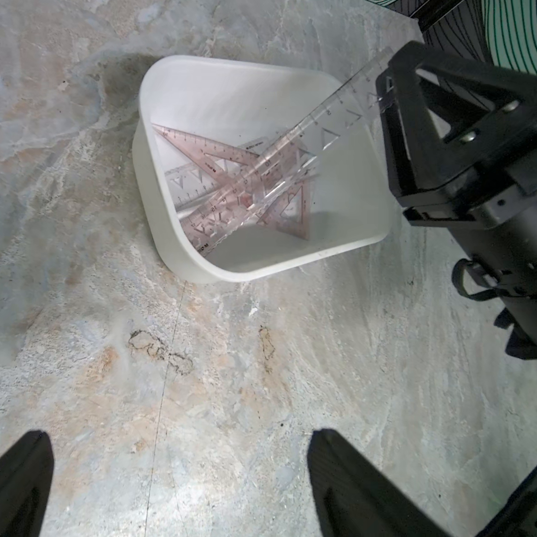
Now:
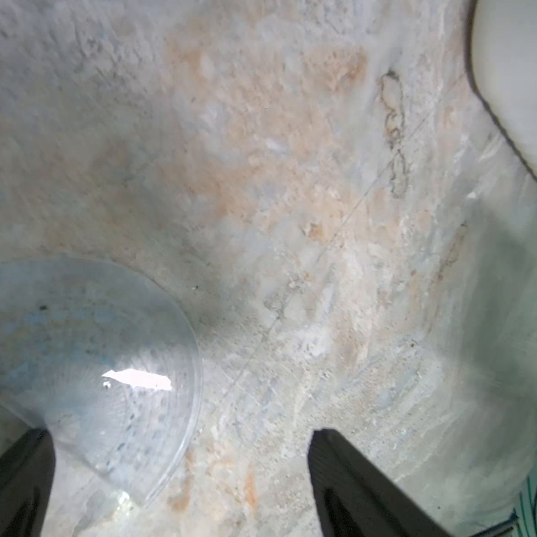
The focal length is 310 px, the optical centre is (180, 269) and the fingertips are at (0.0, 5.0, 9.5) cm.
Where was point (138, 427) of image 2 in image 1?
out of view
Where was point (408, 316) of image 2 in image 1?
[260, 413]
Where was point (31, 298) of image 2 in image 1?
out of view
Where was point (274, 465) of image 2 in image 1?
out of view
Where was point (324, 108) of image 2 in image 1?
[102, 391]
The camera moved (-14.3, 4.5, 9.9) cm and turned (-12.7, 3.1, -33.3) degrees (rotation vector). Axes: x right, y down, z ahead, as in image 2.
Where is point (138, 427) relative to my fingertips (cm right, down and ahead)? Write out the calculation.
In image 1: out of view, so can't triangulate
Estimated depth ≈ 11.4 cm
Right of the camera ≈ -1.5 cm
Down from the camera ≈ 5.4 cm
Offset = (right, down, depth) - fingertips = (-1.5, 5.4, 11.4) - (0.0, 5.0, 9.5) = (-1.5, 0.4, 1.9) cm
Between the fingers? no
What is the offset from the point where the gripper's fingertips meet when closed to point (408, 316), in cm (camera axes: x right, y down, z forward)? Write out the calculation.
In image 1: (260, 413)
Lens distortion: small
Corrected for the turn = (260, 413) rotated by (12.7, -3.1, 33.3) degrees = (172, 352)
Parallax in x = 172 - 408 = -236 px
Pixels from centre = 172 - 180 = -8 px
Depth = (focal length * move right - pixels from centre * move ahead) / parallax = (310 * (-14.3) - (-8) * 9.9) / (-236) = (-4433 - (-79.2)) / (-236) = -4353.8 / (-236) = 18.4 cm
Right of the camera ≈ 13.6 cm
Down from the camera ≈ 2.6 cm
Offset = (right, down, depth) - fingertips = (13.6, 2.6, 18.4) - (0.0, 5.0, 9.5) = (13.6, -2.4, 8.9) cm
Between the fingers? no
